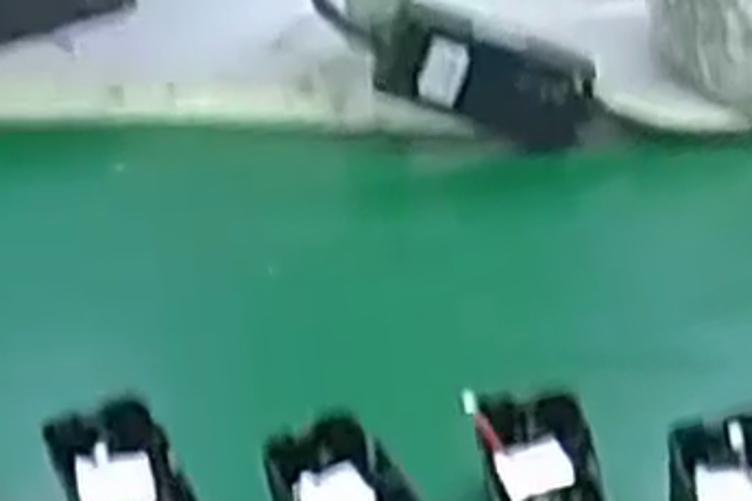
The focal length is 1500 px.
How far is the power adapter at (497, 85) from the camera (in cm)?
82.2
